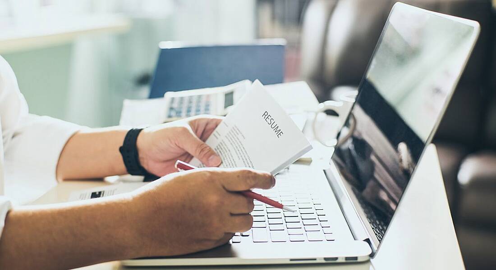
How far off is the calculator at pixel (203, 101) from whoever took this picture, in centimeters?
about 129.1 centimeters
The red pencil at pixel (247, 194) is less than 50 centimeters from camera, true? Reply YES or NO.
NO
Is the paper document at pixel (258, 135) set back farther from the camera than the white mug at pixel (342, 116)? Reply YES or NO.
NO
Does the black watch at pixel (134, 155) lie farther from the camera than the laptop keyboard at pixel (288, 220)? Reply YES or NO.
YES
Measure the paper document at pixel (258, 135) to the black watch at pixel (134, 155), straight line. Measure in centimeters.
about 22.8 centimeters
